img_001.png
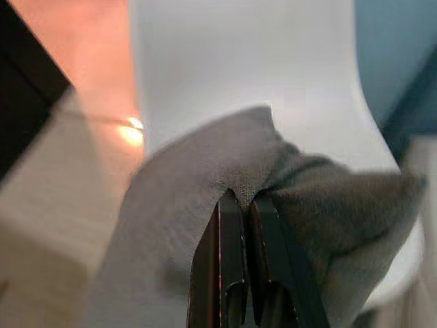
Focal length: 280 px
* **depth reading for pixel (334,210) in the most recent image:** 10.3 centimetres
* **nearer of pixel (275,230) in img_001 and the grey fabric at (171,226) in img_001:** pixel (275,230) in img_001
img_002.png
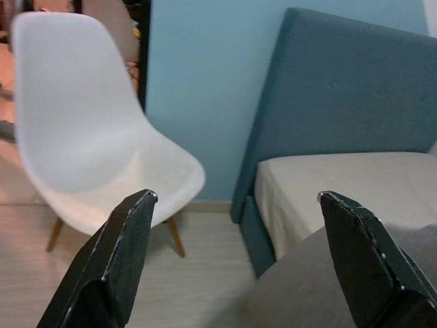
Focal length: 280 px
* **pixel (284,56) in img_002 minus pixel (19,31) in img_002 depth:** 23.6 centimetres
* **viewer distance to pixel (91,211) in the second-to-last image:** 88.5 centimetres
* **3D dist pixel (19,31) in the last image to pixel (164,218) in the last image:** 55.3 centimetres
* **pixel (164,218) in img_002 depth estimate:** 72.3 centimetres
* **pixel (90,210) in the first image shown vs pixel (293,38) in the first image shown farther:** pixel (90,210) in the first image shown
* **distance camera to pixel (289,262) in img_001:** 7.2 centimetres
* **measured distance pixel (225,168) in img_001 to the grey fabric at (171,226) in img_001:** 3.8 centimetres
